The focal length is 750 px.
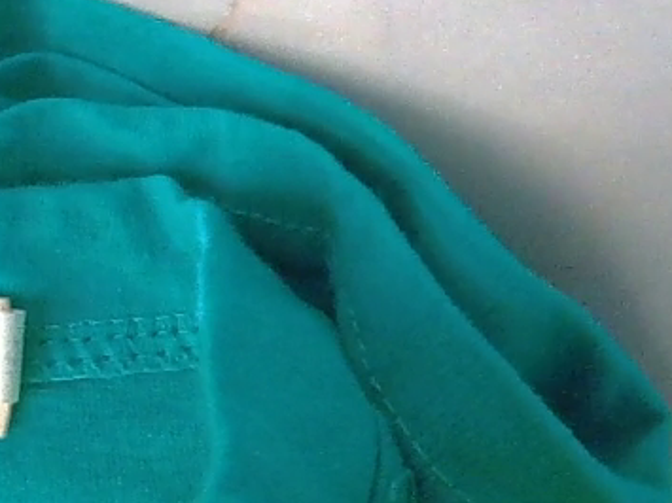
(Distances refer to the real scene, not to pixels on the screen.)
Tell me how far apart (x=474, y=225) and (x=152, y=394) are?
0.037 meters

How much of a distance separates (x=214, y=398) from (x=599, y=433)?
0.037 meters

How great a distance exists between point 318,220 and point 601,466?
0.114ft

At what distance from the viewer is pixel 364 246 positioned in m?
0.070

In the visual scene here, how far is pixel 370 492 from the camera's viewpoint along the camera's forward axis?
0.212ft

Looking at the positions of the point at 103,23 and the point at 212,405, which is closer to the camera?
the point at 212,405

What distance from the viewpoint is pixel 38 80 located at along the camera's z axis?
0.090 metres

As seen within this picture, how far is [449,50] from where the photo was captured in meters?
0.074

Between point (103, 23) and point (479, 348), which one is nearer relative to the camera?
point (479, 348)

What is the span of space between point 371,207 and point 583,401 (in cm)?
2.8

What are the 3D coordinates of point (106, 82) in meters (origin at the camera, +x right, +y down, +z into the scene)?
(-0.027, -0.020, 0.087)

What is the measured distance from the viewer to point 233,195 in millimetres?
77

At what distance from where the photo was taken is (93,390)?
0.260ft

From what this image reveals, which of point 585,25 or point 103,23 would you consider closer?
point 585,25

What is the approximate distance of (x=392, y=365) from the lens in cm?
6.9

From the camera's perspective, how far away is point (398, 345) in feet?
0.225

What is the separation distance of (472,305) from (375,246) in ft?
0.036

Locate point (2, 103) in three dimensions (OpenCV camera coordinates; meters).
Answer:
(-0.039, -0.017, 0.088)

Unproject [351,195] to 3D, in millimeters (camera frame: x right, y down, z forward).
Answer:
(1, -5, 71)

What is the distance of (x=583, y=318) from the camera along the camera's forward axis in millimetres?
69

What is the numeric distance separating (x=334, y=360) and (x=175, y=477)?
0.023m
